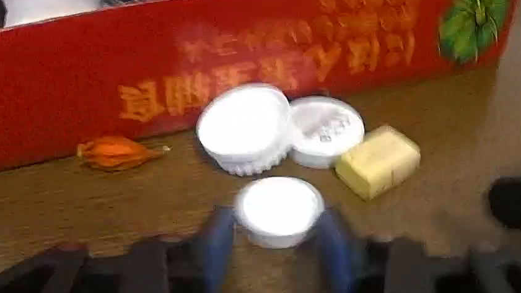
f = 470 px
Of the small white jar and the red cardboard box, the one with the larger depth is the red cardboard box.
The straight-line distance between the orange dried fruit @ (117,153) and the white round tin @ (325,128) is four inches.
A grasp on the yellow block requires a jaw opening of about one inch.
The ridged white lid appears at a camera distance of eight inches.
The Euclidean distance from the yellow block @ (377,161) to the red cardboard box @ (256,56) measures three inches.
The orange dried fruit sits seven inches from the camera.
